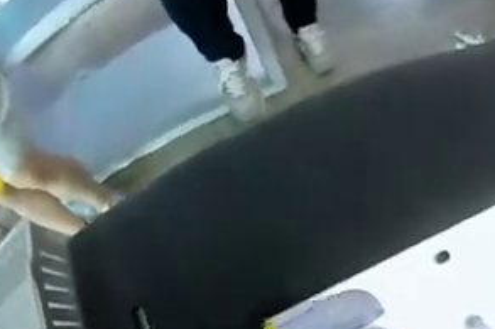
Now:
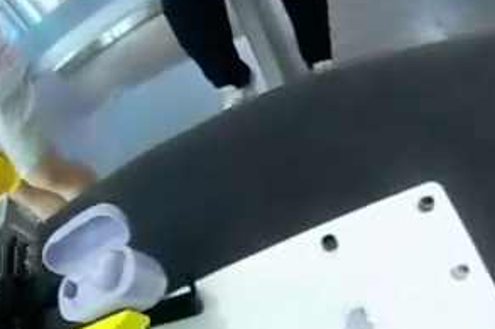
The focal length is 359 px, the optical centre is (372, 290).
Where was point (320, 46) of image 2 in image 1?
[305, 9]
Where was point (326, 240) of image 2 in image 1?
[439, 256]
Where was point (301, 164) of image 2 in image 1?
[392, 175]
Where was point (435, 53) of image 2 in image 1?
[492, 56]
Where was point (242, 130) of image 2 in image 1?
[315, 134]
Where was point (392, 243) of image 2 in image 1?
[493, 255]
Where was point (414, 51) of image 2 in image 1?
[473, 52]
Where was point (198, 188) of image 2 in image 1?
[280, 199]
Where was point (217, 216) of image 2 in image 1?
[312, 231]
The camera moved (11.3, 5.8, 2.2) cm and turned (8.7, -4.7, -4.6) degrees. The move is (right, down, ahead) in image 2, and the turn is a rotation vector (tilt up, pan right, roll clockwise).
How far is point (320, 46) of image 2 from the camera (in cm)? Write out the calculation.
In image 1: (305, 9)
Lens distortion: too large to triangulate
Depth ≈ 103.9 cm
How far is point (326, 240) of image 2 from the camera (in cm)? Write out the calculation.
In image 1: (439, 256)
Lens distortion: small
Corrected for the turn = (439, 256) rotated by (-8.7, 4.7, 4.6) degrees = (470, 317)
Parallax in x = 470 - 326 = 144 px
Pixels from centre = 470 - 372 = 98 px
Depth = (focal length × move right - pixels from centre × move ahead) / parallax = (359 × 11.3 - 98 × 2.2) / 144 = (4056.7 - 215.6) / 144 = 3841.1 / 144 = 26.7 cm
